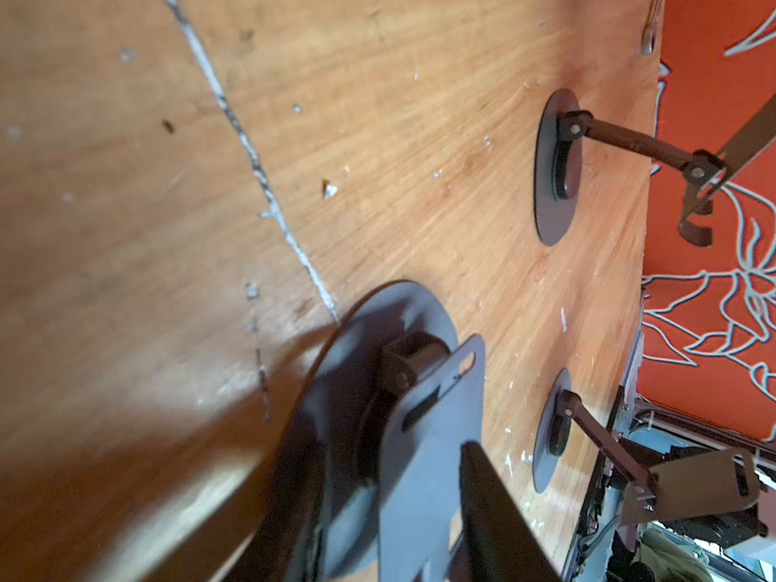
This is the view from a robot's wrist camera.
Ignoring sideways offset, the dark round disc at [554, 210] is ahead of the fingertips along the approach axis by 6in.
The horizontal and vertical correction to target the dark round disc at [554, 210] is 4in to the right and 0in up.
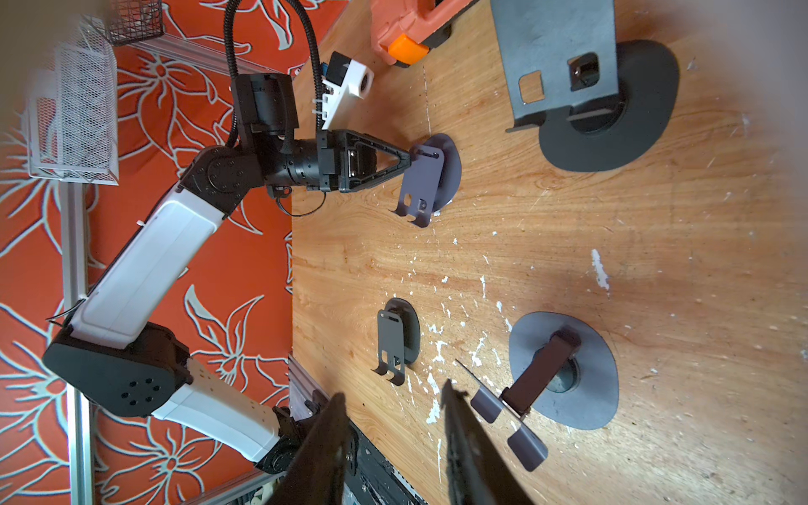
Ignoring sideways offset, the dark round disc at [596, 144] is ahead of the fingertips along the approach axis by 6in.
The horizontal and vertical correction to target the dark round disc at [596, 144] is 6in to the right and 2in up.
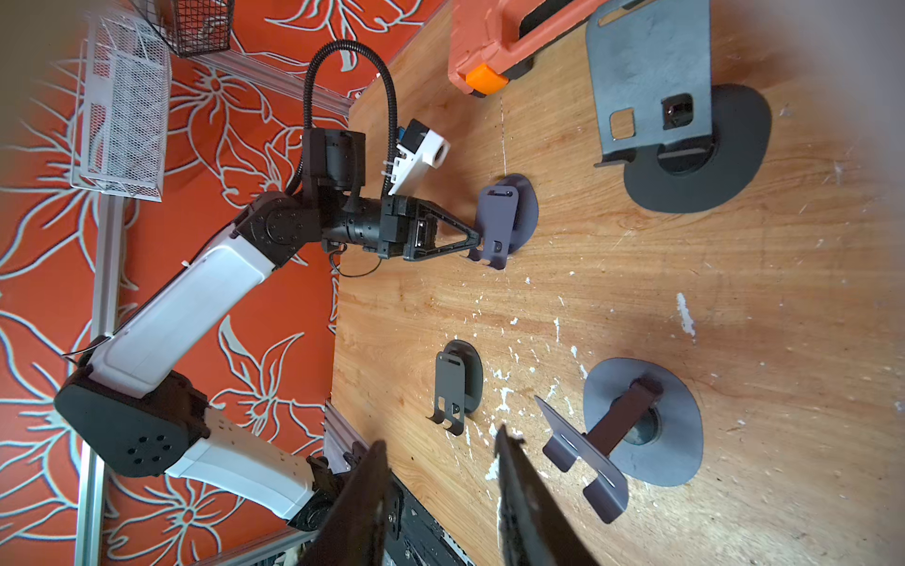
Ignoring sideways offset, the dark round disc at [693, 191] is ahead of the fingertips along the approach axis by 6in.
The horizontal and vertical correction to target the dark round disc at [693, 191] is 7in to the right and 1in up.
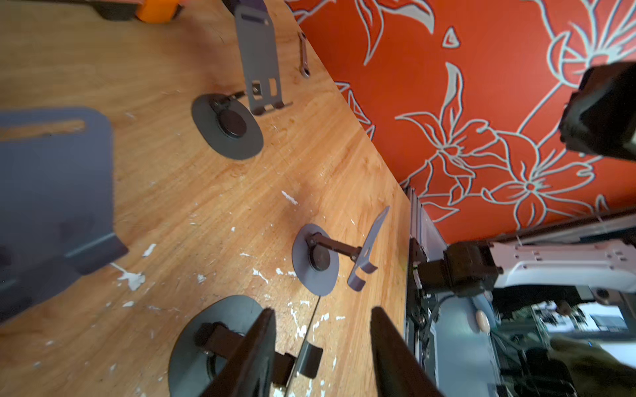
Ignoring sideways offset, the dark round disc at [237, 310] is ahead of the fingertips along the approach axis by 3in.
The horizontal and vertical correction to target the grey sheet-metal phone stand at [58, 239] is 5in to the left and 1in up.
